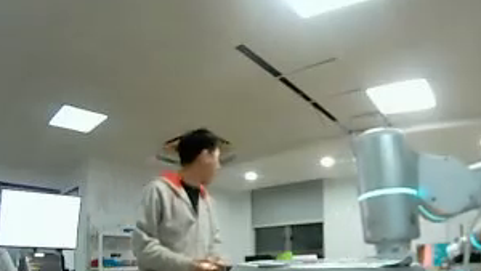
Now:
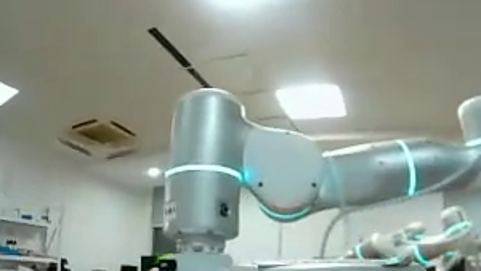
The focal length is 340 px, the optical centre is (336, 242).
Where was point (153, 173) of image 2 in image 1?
[250, 177]
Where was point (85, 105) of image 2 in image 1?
[177, 120]
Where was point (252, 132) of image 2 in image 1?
[420, 159]
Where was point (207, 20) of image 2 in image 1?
[293, 32]
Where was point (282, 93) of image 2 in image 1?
[373, 91]
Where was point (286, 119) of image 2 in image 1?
[378, 115]
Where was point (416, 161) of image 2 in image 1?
out of view
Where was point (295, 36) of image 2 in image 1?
[380, 37]
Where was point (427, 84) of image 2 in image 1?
out of view
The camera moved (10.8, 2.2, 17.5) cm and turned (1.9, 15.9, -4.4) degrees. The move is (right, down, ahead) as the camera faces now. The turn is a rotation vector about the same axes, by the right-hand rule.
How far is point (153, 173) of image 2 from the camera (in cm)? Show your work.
In image 1: (250, 177)
Lens distortion: too large to triangulate
Depth: about 474.3 cm
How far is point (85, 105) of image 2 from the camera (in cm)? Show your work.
In image 1: (177, 120)
Lens distortion: too large to triangulate
Depth: about 259.7 cm
